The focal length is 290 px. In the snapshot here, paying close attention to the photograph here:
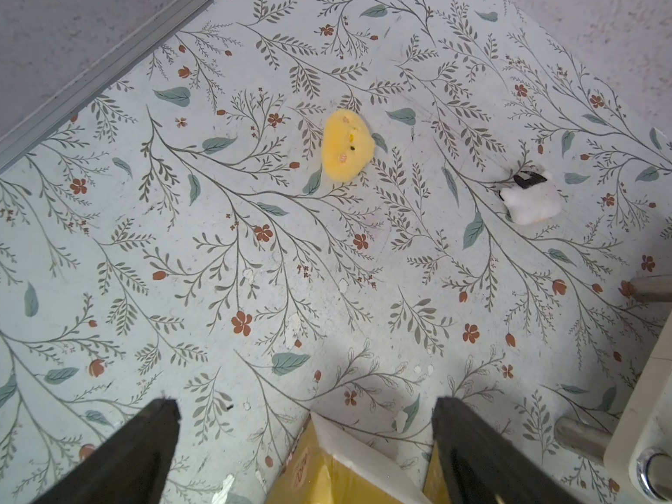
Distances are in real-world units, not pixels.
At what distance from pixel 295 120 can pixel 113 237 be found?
7.41 inches

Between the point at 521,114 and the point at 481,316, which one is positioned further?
the point at 521,114

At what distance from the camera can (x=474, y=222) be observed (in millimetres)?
295

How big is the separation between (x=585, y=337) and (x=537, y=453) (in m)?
0.11

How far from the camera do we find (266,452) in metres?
0.23

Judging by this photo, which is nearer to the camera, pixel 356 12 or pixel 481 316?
pixel 481 316

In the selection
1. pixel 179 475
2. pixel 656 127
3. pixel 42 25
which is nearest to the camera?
pixel 179 475

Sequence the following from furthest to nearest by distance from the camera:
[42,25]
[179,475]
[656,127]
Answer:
[656,127]
[42,25]
[179,475]

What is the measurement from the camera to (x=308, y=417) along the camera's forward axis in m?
0.23

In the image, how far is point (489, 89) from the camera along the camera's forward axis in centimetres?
32.5

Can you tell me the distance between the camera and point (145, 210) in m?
0.24

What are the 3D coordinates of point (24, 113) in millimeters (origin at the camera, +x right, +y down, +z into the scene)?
(-316, -132, 269)

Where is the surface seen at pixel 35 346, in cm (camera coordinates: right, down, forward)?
(-23.3, 6.9, 20.8)

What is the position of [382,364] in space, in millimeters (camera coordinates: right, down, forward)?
(38, 91, 255)

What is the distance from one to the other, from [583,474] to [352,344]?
0.23m

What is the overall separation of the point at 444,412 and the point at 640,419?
23.3 cm

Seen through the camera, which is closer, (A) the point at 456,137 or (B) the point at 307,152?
(B) the point at 307,152

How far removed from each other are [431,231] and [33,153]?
14.11 inches

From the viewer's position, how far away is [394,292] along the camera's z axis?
26.8 centimetres

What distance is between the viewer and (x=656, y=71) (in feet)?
1.16

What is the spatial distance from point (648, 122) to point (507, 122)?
0.17 m

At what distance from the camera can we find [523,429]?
269 mm

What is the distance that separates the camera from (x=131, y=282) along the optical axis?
228 mm
